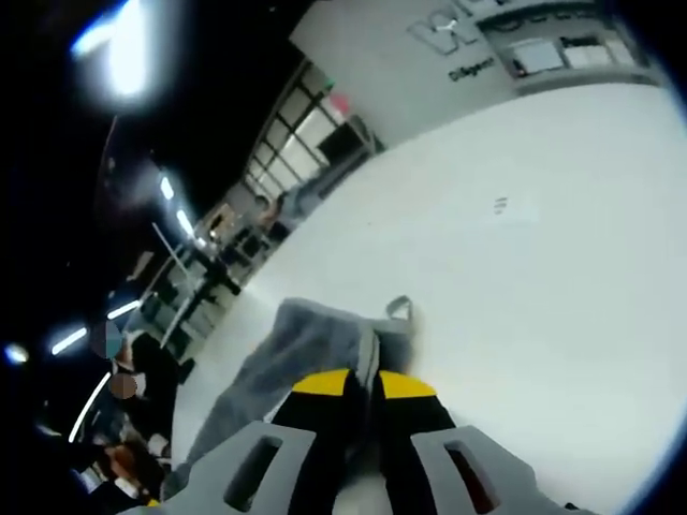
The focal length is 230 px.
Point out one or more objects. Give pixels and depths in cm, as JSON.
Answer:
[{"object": "white desk", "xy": [537, 279], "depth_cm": 10.8}]

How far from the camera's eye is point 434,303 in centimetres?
15.5

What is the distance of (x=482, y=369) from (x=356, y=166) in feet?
8.358

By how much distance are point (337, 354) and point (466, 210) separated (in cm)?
18.1

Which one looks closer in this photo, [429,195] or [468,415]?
[468,415]

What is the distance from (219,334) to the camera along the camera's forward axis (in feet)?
1.654

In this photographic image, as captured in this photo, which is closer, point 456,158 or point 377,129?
point 456,158

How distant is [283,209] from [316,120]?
205.6 cm

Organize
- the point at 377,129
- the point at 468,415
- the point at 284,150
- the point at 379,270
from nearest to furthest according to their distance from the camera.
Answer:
the point at 468,415, the point at 379,270, the point at 377,129, the point at 284,150

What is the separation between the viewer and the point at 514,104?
1.205 ft

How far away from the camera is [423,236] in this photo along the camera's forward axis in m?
0.227

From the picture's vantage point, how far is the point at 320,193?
2.099 metres

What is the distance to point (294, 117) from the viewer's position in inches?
132.81

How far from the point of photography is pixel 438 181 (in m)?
0.302

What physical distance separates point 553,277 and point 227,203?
6.408 meters

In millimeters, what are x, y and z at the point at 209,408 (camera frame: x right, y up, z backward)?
(-237, -224, -251)

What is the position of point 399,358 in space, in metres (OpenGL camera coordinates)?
(0.025, -0.057, -0.132)

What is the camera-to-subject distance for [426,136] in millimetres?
621
